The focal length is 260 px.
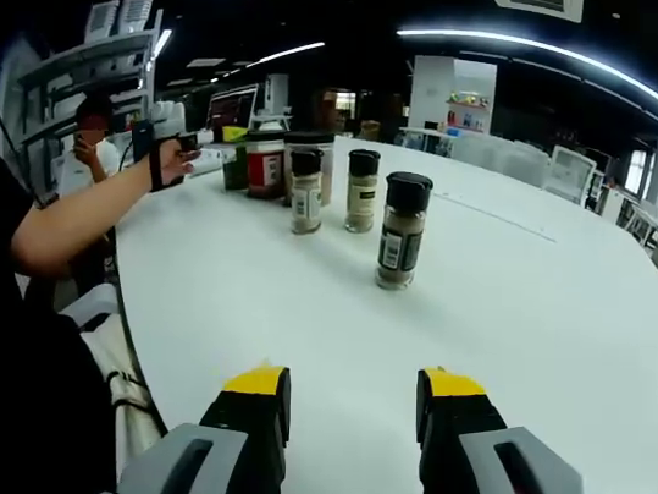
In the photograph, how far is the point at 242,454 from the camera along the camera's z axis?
0.05 meters

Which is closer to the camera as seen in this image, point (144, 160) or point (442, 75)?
point (144, 160)

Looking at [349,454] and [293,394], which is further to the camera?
[293,394]

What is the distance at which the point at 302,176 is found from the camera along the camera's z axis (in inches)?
11.92

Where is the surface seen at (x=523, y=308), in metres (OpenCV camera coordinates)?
(0.206, 0.067, 0.213)

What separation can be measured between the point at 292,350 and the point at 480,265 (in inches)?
9.69

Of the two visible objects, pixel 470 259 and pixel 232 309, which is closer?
pixel 232 309

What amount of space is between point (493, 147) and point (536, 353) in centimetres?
105.9

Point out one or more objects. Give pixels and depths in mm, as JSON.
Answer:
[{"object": "black cap", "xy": [409, 192], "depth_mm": 196}, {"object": "red label", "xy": [265, 165], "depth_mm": 423}]

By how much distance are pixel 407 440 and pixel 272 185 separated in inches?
16.55

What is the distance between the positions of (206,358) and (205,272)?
119 millimetres

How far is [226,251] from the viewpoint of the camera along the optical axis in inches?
12.00

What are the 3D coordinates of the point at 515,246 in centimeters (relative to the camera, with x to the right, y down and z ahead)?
(29.5, -0.2, 33.1)

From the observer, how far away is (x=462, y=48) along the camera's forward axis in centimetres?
327.6

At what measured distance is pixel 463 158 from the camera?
999 millimetres

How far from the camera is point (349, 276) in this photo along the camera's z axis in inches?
10.50

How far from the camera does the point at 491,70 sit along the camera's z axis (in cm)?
265.4

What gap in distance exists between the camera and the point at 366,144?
3.633ft
